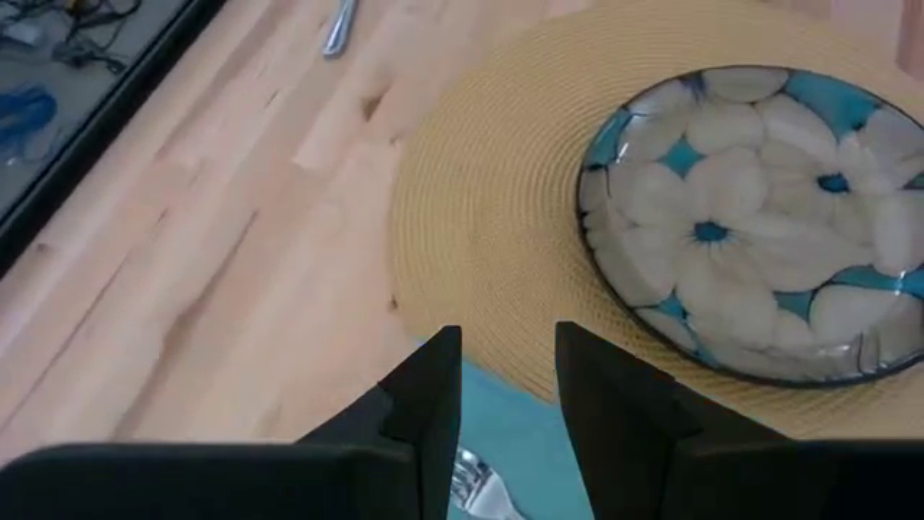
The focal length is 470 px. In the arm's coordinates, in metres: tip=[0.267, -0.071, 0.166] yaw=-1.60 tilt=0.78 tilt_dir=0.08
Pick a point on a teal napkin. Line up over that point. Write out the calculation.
Teal napkin: at (514, 434)
Spot straight below the gripper: (518, 420)
Gap right in the image ≈ -0.003 m
Gap up in the image ≈ -0.007 m
Image right, in the arm's axes = (cos(yaw), sin(yaw)) = (cos(-1.60), sin(-1.60)) = (-0.029, -1.000)
Image up, in the arm's axes = (-sin(yaw), cos(yaw)) = (1.000, -0.029)
Move = gap right · image right + gap up · image up = -0.003 · (-0.029, -1.000) + (-0.007) · (1.000, -0.029) = (-0.007, 0.003) m
Goal = tip + move = (0.267, -0.071) + (-0.007, 0.003) = (0.260, -0.068) m
Distance to move = √((-0.007)² + 0.003²) = 0.008 m
Lined up already (within 0.02 m)? 0.008 < 0.02, so yes
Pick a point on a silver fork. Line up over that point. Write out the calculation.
Silver fork: at (480, 496)
Spot straight below the gripper: (518, 420)
Gap right in the image ≈ -0.022 m
Gap up in the image ≈ -0.038 m
Image right, in the arm's axes = (cos(yaw), sin(yaw)) = (cos(-1.60), sin(-1.60)) = (-0.029, -1.000)
Image up, in the arm's axes = (-sin(yaw), cos(yaw)) = (1.000, -0.029)
Move = gap right · image right + gap up · image up = -0.022 · (-0.029, -1.000) + (-0.038) · (1.000, -0.029) = (-0.037, 0.023) m
Goal = tip + move = (0.267, -0.071) + (-0.037, 0.023) = (0.230, -0.048) m
Distance to move = √((-0.037)² + 0.023²) = 0.044 m
Lined up already (within 0.02 m)? 0.044 ≥ 0.02, so no
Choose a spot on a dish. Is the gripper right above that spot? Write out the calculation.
Dish: at (752, 179)
Spot straight below the gripper: (518, 420)
Gap right in the image ≈ 0.156 m
Gap up in the image ≈ 0.145 m
Image right, in the arm's axes = (cos(yaw), sin(yaw)) = (cos(-1.60), sin(-1.60)) = (-0.029, -1.000)
Image up, in the arm's axes = (-sin(yaw), cos(yaw)) = (1.000, -0.029)
Move = gap right · image right + gap up · image up = 0.156 · (-0.029, -1.000) + 0.145 · (1.000, -0.029) = (0.140, -0.160) m
Goal = tip + move = (0.267, -0.071) + (0.140, -0.160) = (0.407, -0.231) m
Distance to move = √(0.140² + (-0.160)²) = 0.213 m
Lined up (within 0.02 m)? 0.213 ≥ 0.02, so no
